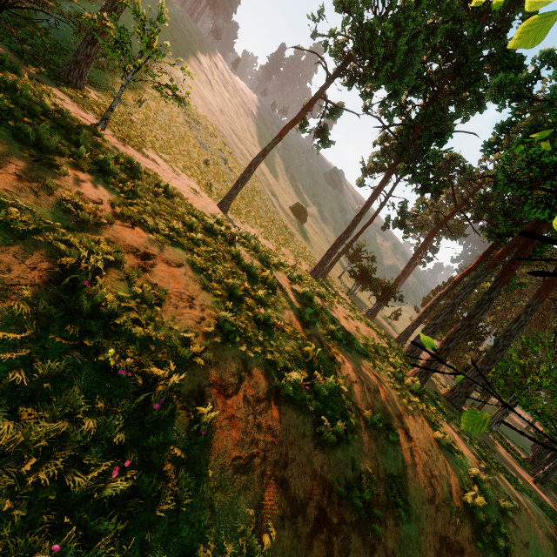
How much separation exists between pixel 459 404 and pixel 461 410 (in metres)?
0.95

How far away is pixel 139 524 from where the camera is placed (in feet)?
10.6

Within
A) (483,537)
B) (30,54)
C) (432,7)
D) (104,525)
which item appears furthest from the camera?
(432,7)

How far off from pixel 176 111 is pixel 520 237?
108 feet

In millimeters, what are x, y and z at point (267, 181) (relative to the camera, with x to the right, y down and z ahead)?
(-1782, -15897, 45625)

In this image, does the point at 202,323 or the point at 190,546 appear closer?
the point at 190,546

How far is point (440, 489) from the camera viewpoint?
7566mm

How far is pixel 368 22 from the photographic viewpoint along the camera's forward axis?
51.8 feet

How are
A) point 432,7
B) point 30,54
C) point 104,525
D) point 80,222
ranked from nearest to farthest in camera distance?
point 104,525
point 80,222
point 30,54
point 432,7

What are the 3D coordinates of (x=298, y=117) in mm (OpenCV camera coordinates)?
(1395, -11014, 19000)

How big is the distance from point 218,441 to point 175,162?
20117mm

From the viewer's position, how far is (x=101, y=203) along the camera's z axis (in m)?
6.12

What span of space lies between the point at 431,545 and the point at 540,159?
1155 cm

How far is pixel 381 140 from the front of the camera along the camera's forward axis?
25.5 m

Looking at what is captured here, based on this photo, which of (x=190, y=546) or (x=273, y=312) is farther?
(x=273, y=312)

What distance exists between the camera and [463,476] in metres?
8.54

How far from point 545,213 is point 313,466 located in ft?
40.3

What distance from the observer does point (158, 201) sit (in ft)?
29.3

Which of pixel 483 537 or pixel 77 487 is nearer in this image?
pixel 77 487

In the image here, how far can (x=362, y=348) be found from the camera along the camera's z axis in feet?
37.1

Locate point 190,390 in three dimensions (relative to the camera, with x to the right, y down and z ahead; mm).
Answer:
(-1450, 1835, 4570)

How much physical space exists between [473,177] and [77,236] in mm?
43116

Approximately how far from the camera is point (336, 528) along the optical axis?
210 inches
